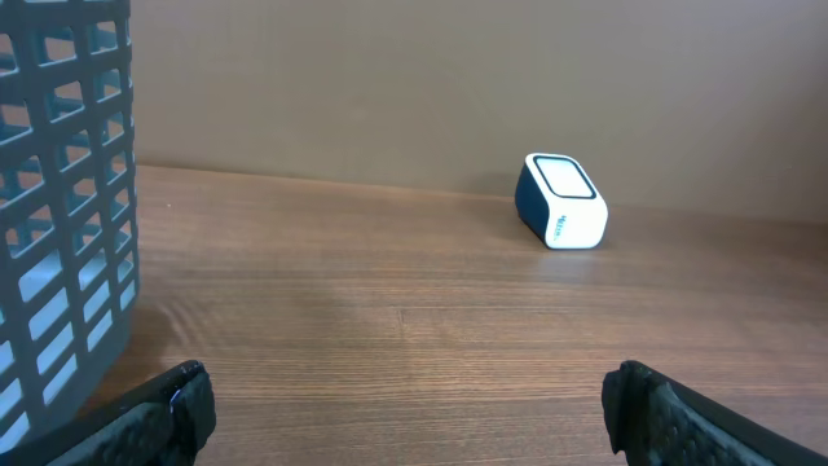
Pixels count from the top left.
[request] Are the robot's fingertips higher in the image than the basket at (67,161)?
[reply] No.
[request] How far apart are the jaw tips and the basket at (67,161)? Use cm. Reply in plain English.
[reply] Roughly 20.2 centimetres.
